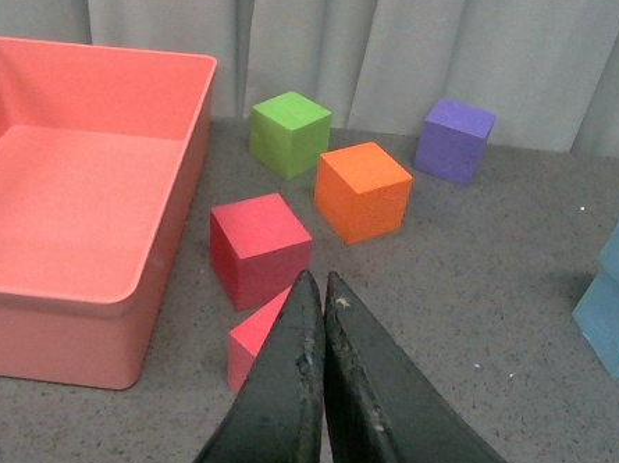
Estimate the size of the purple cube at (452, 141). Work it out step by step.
True span ≈ 7.9 cm
Edge pixels: (441, 176), (465, 105)
Apparent span = √((465 − 441)² + (176 − 105)²) = 75 px
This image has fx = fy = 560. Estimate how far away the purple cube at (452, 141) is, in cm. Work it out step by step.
Depth = focal length × true span / apparent span = 560 × 7.9 / 75 = 59.0 cm
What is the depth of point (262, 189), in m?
0.557
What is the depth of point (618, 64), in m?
0.605
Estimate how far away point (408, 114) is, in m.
0.643
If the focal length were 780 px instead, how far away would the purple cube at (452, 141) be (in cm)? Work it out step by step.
Depth = focal length × true span / apparent span = 780 × 7.9 / 75 = 82.2 cm
